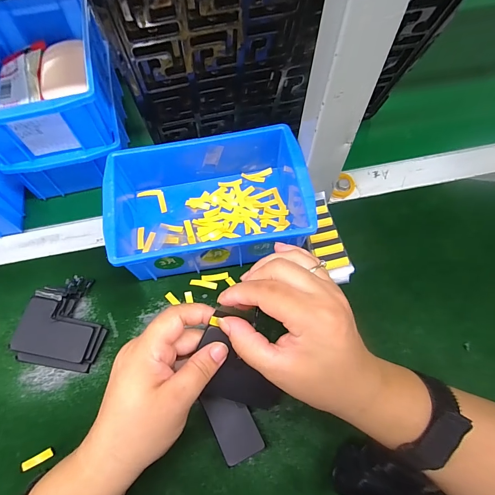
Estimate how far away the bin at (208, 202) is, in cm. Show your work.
Opposite edges: (102, 220), (313, 186)
Real size ≈ 23.1 cm
Size in pixels = √((313 − 102)² + (220 − 186)²) = 214 px
Focal length ≈ 310 px
Distance = focal length × real size / size in pixels = 310 × 23.1 / 214 = 33.5 cm
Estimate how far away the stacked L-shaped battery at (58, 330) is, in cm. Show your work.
Opposite edges: (14, 331), (108, 331)
Real size ≈ 9.6 cm
Size in pixels = 108 − 14 = 94 px
Distance = focal length × real size / size in pixels = 310 × 9.6 / 94 = 31.7 cm
